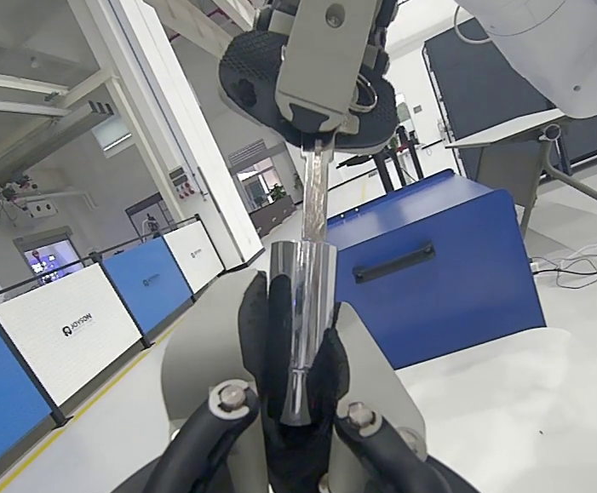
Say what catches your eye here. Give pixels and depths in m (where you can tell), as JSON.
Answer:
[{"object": "key", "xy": [316, 188]}, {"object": "blue cabinet", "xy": [453, 257], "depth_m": 0.674}, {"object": "lock", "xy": [301, 318], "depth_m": 0.109}]

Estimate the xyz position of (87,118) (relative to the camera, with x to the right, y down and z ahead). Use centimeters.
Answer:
(-296.2, -178.3, 597.2)

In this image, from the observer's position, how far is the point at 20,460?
270.7cm

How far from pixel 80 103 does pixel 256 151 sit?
3269mm

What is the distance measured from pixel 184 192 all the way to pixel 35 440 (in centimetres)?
443.4

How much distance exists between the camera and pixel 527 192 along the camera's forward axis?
7.530 feet

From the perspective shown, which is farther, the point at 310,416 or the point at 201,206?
the point at 201,206

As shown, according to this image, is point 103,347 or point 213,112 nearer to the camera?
point 103,347

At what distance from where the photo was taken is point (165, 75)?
552.6cm

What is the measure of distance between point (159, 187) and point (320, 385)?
680.3 centimetres

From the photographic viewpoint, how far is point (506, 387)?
1.671ft

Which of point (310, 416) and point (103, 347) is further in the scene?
point (103, 347)

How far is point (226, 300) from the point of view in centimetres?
10.6

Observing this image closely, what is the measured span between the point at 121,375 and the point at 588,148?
16.125ft

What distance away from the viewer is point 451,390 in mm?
556

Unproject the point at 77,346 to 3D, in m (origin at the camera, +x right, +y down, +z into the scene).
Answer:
(-2.051, 0.914, 3.640)

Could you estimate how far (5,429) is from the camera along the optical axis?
9.077 feet

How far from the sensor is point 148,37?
528.5 cm
